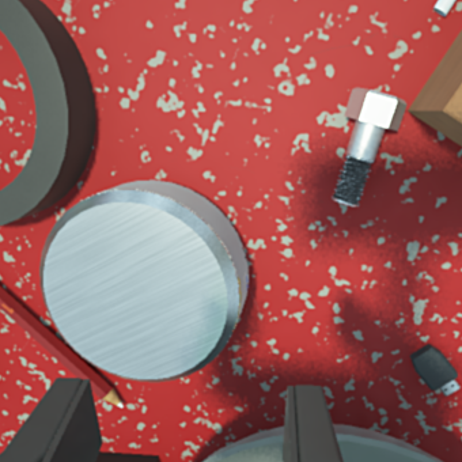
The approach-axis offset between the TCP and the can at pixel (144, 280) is 3.5 inches.
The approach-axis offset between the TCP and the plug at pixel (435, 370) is 3.8 inches.
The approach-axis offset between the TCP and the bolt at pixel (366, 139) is 4.4 inches.
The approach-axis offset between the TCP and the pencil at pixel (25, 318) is 4.6 inches.
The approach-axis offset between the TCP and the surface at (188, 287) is 3.4 inches.
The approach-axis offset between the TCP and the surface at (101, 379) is 4.4 inches.
